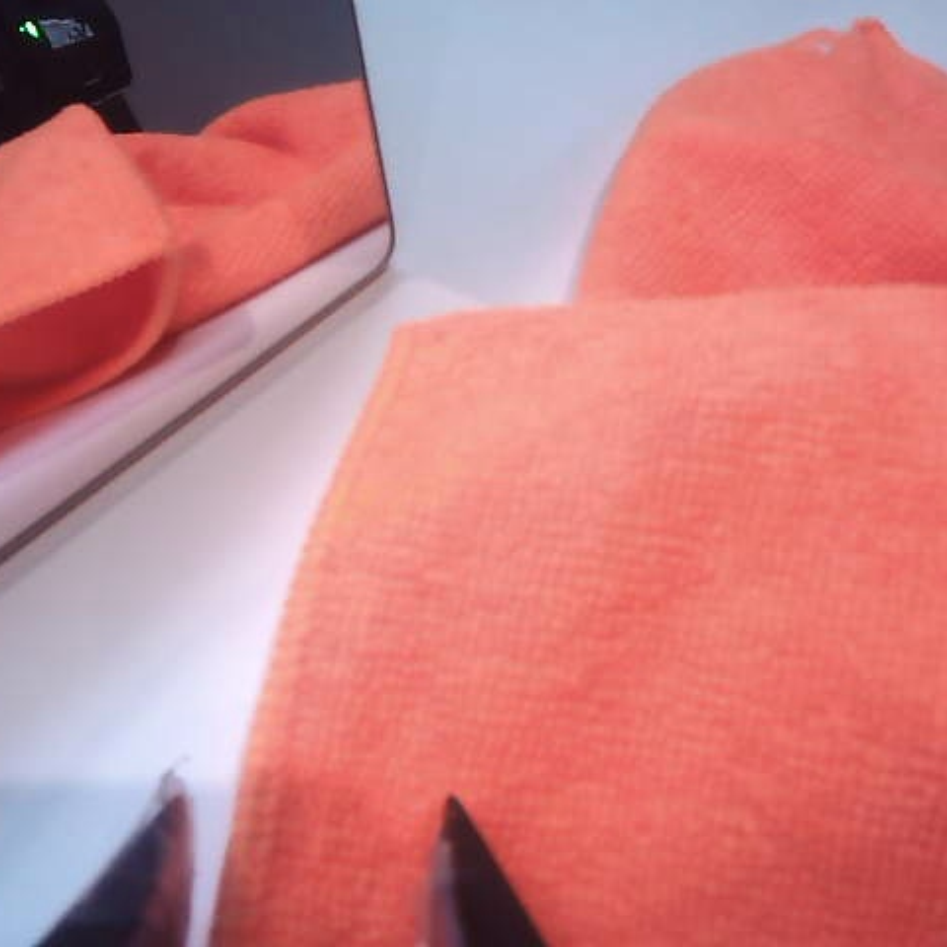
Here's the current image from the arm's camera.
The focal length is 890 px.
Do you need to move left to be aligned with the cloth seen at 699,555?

no

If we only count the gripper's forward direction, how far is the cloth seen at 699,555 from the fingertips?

24 millimetres

